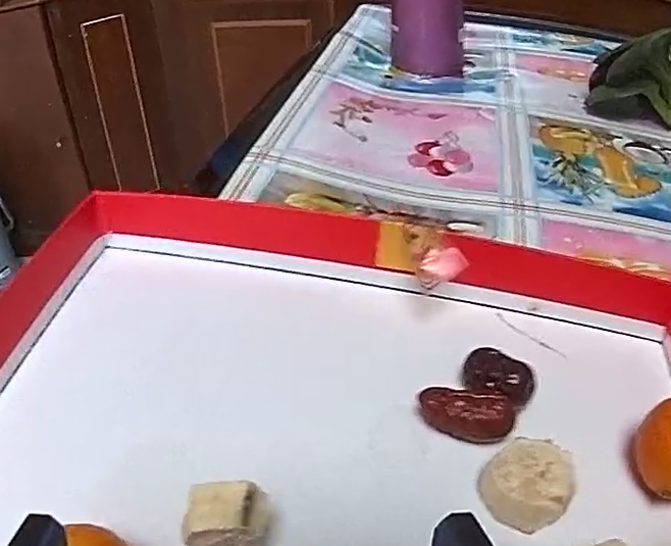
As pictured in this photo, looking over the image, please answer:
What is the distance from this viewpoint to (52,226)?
1.53 m

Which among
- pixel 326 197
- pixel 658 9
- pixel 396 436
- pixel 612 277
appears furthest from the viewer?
pixel 658 9

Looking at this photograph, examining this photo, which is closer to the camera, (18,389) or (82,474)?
(82,474)

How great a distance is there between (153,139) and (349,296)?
1365 millimetres

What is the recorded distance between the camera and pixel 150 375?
213mm

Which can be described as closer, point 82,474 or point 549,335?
point 82,474

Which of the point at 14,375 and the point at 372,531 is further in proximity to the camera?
the point at 14,375

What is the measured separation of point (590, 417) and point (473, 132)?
0.25m

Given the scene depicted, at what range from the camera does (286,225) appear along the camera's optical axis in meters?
0.26

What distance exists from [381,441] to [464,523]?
0.293 ft

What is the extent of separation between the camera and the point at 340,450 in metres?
0.19

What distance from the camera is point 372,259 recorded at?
0.834 ft

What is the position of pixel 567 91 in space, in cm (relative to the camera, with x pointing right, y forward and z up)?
(19.5, 48.5, 15.4)

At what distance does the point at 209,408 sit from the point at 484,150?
0.861 ft

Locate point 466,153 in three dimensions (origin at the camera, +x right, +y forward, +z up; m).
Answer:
(0.083, 0.384, 0.076)

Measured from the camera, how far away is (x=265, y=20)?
1.30 meters

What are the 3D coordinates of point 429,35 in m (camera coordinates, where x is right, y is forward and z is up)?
(0.081, 0.485, 0.195)

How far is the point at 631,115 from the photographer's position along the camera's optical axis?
1.460ft

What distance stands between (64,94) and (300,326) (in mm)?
1300

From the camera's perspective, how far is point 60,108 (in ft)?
4.32

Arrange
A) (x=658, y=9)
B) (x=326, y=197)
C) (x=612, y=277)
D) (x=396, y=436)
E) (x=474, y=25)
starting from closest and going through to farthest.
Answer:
(x=396, y=436) < (x=612, y=277) < (x=326, y=197) < (x=474, y=25) < (x=658, y=9)

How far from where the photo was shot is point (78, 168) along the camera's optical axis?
142.3 cm

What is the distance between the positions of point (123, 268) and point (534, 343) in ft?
0.57
